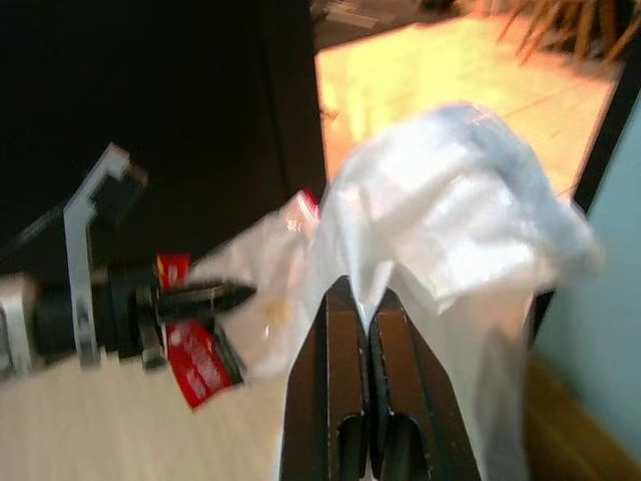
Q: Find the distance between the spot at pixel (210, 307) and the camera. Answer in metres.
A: 0.261 metres
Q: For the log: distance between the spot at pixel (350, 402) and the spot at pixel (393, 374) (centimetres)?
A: 1.0 centimetres
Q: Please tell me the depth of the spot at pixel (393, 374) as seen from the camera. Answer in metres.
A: 0.070 metres
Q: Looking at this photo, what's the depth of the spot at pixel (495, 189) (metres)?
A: 0.129 metres
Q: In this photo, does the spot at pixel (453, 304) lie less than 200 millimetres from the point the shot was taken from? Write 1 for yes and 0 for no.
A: 1
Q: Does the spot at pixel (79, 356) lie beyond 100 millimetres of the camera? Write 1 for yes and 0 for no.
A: 1
